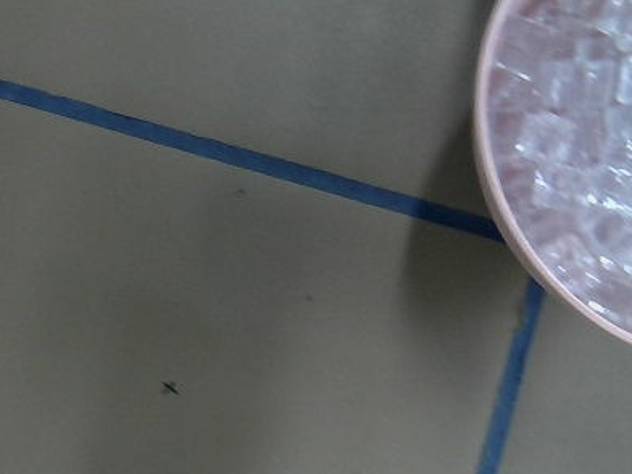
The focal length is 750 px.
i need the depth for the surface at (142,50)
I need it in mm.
399 millimetres
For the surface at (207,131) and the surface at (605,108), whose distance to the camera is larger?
the surface at (207,131)
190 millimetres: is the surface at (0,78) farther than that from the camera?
yes
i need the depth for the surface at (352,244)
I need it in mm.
388 millimetres
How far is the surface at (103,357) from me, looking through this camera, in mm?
379 millimetres
